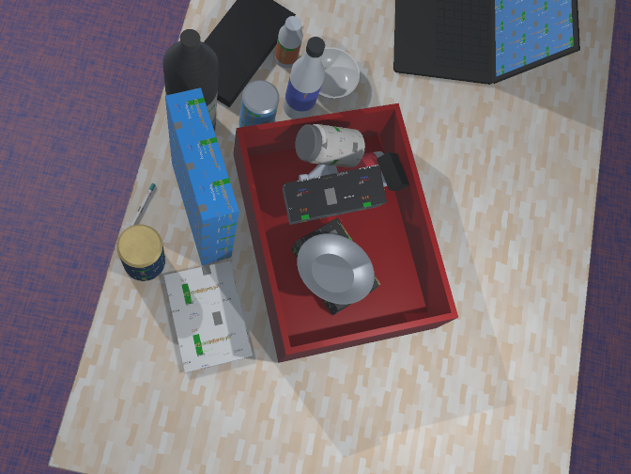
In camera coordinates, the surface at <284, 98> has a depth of five feet.
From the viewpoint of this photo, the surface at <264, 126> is four feet away.
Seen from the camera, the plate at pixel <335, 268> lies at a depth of four feet.
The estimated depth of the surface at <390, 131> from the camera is four feet.
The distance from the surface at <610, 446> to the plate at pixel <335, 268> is five feet.
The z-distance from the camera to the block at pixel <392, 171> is four feet.
